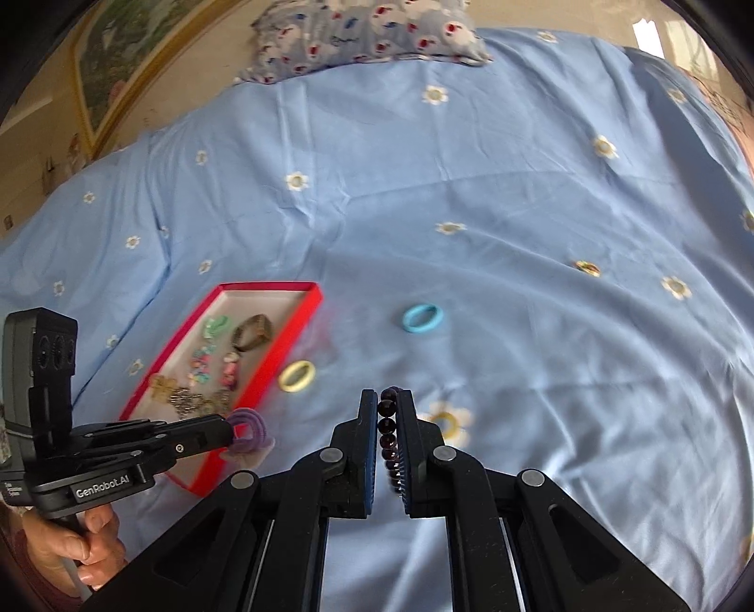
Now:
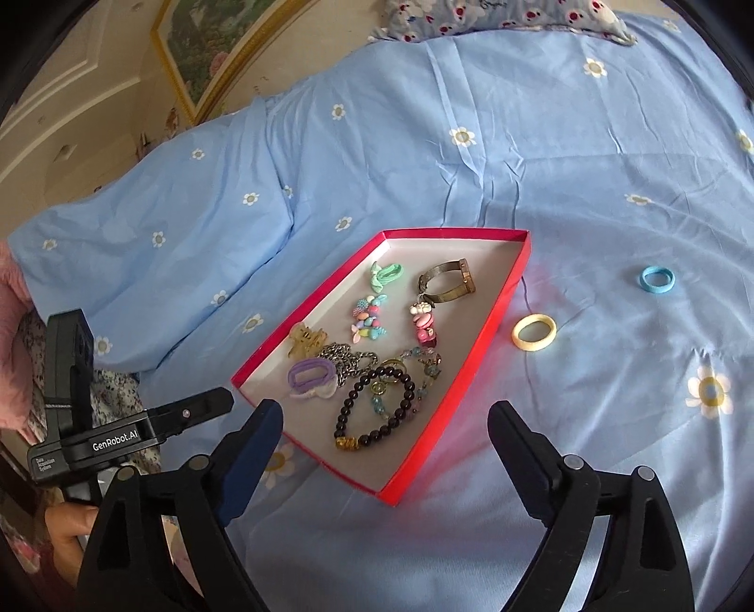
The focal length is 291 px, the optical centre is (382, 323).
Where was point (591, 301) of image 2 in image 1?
[353, 345]
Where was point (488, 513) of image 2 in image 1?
hidden
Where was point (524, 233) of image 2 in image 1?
[312, 285]
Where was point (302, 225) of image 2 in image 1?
[176, 266]
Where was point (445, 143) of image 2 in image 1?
[281, 188]
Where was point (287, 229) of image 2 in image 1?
[164, 270]
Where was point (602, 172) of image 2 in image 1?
[422, 202]
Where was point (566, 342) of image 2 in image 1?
[317, 383]
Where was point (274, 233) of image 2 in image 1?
[153, 275]
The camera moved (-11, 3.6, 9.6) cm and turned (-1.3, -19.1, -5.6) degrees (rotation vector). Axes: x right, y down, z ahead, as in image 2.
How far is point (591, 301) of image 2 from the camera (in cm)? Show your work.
In image 1: (353, 345)
Lens distortion: too large to triangulate
Estimated depth ≈ 19.9 cm
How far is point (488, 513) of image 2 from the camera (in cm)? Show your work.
In image 1: hidden, so can't triangulate
Estimated depth ≈ 11.8 cm
